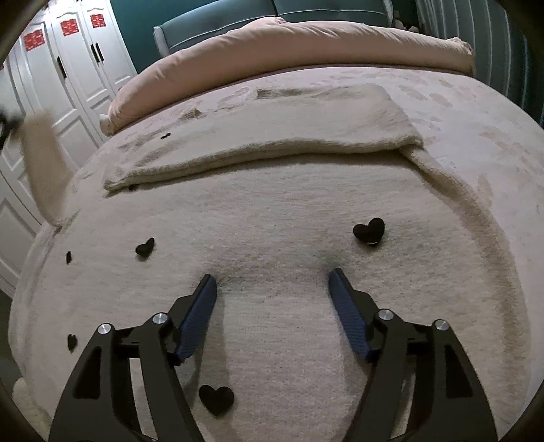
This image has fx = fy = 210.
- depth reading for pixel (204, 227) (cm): 14
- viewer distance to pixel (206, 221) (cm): 15
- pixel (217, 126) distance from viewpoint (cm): 26
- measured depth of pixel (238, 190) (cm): 16
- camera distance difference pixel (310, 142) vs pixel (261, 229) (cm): 4
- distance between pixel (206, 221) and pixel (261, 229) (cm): 4
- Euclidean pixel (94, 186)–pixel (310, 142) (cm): 42
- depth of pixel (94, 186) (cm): 31
